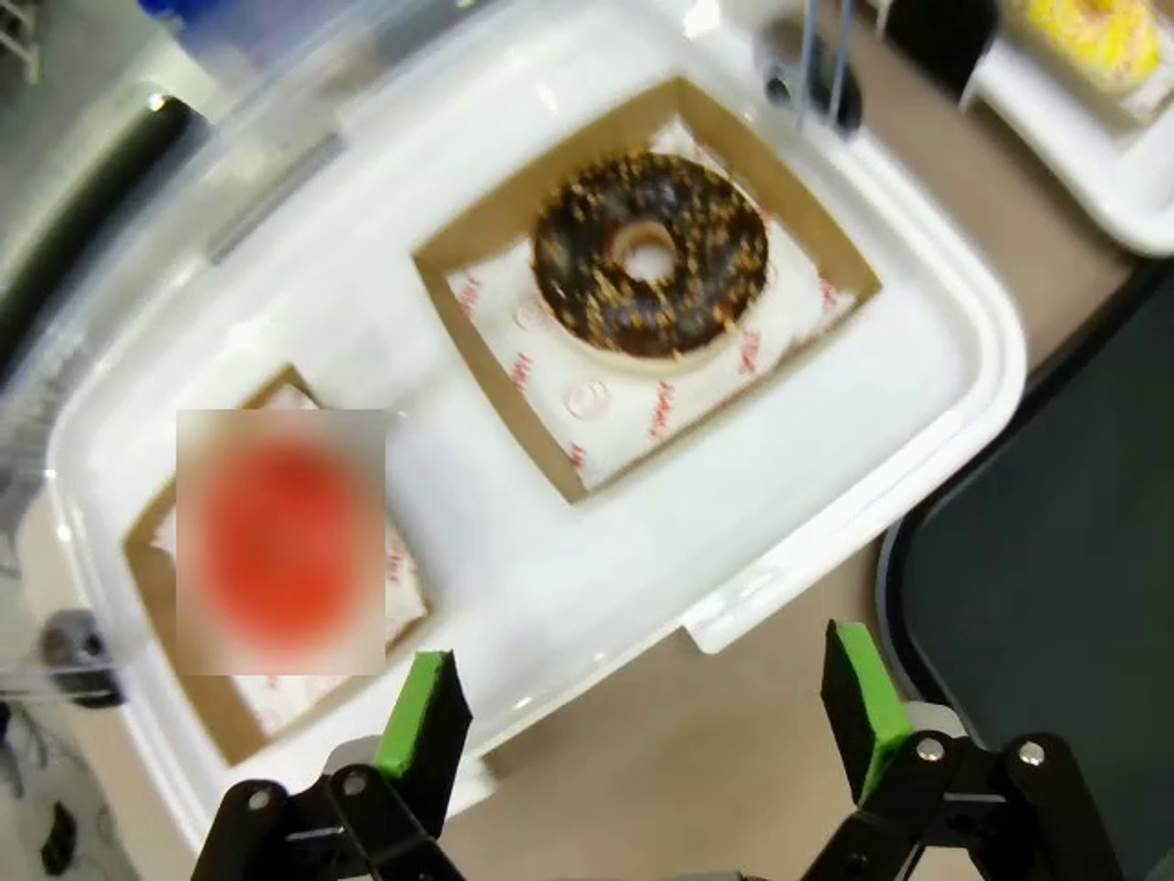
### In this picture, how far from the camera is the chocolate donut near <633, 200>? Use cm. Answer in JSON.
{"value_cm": 24.9}

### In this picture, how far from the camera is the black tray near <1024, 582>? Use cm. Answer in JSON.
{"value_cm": 23.0}

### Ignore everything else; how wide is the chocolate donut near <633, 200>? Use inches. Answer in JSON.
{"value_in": 3.6}

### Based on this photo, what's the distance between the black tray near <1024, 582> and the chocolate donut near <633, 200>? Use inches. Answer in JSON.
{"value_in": 8.8}

